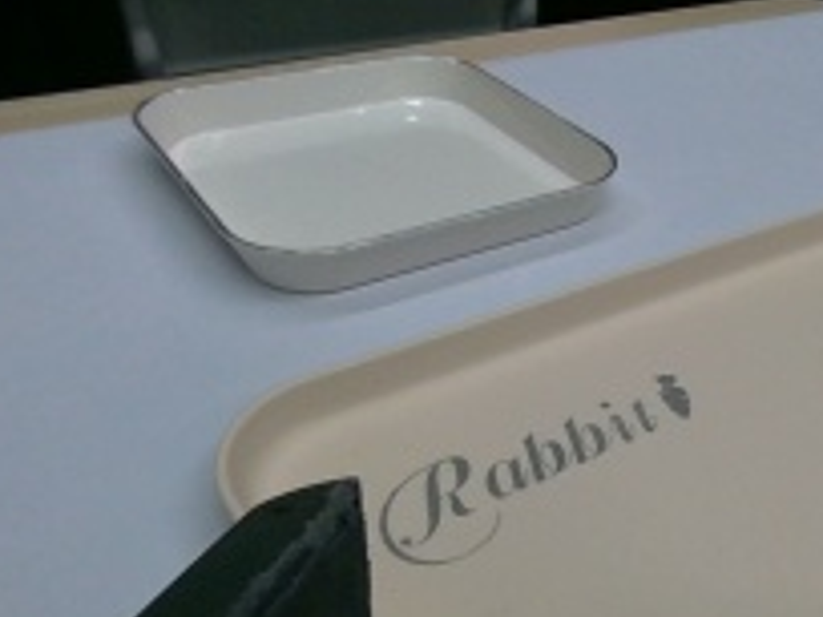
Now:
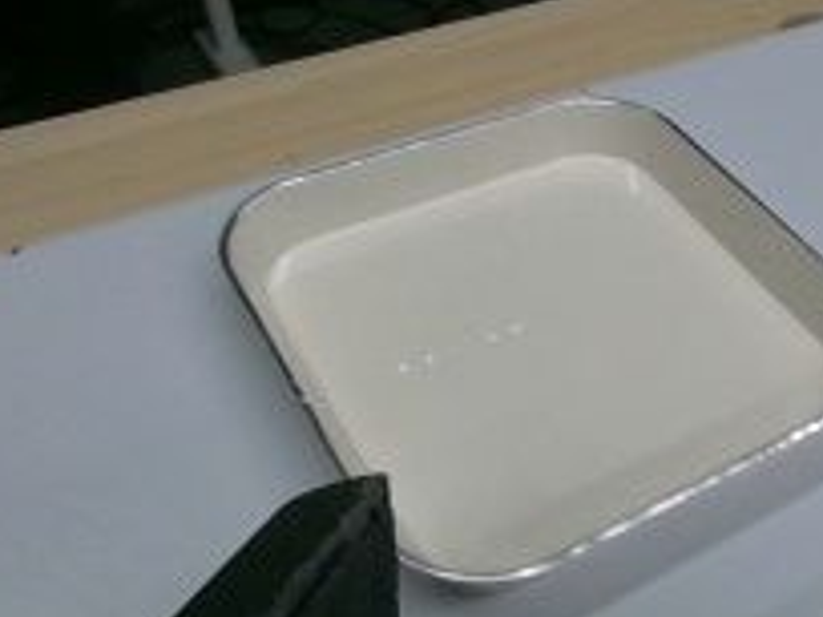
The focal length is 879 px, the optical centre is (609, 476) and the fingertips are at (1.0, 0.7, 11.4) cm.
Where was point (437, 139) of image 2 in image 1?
[300, 73]
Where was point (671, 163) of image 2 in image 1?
[472, 90]
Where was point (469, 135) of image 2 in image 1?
[326, 73]
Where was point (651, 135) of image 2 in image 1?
[458, 76]
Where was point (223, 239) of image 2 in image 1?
[136, 112]
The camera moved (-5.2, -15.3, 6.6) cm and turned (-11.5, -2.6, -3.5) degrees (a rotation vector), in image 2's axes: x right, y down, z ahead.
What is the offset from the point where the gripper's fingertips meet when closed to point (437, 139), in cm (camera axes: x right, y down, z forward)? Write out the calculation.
In image 1: (300, 73)
Lens distortion: small
Corrected for the turn = (300, 73) rotated by (11.5, 2.6, 3.5) degrees = (342, -177)
Parallax in y = -177 - 139 = -316 px
Pixels from centre = -177 - 476 = -653 px
Depth = (focal length × move down - pixels from centre × move ahead) / parallax = (879 × (-15.3) - (-653) × 6.6) / (-316) = (-13448.7 - (-4309.8)) / (-316) = -9138.9 / (-316) = 28.9 cm
Right of the camera = (x - centre x) × depth / focal length = (437 - 609) × 28.9 / 879 = -5.7 cm
Down from the camera = (y - centre y) × depth / focal length = (139 - 476) × 28.9 / 879 = -11.1 cm
Offset = (right, down, depth) - fingertips = (-5.7, -11.1, 28.9) - (1.0, 0.7, 11.4) = (-6.7, -11.8, 17.5) cm
Between the fingers? no
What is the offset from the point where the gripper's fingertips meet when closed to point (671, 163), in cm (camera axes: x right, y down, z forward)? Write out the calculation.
In image 1: (472, 90)
Lens distortion: small
Corrected for the turn = (472, 90) rotated by (11.5, 2.6, 3.5) degrees = (531, -149)
Parallax in y = -149 - 163 = -312 px
Pixels from centre = -149 - 476 = -625 px
Depth = (focal length × move down - pixels from centre × move ahead) / parallax = (879 × (-15.3) - (-625) × 6.6) / (-312) = (-13448.7 - (-4125)) / (-312) = -9323.7 / (-312) = 29.9 cm
Right of the camera = (x - centre x) × depth / focal length = (671 - 609) × 29.9 / 879 = 2.1 cm
Down from the camera = (y - centre y) × depth / focal length = (163 - 476) × 29.9 / 879 = -10.6 cm
Offset = (right, down, depth) - fingertips = (2.1, -10.6, 29.9) - (1.0, 0.7, 11.4) = (1.1, -11.3, 18.5) cm
Between the fingers? no
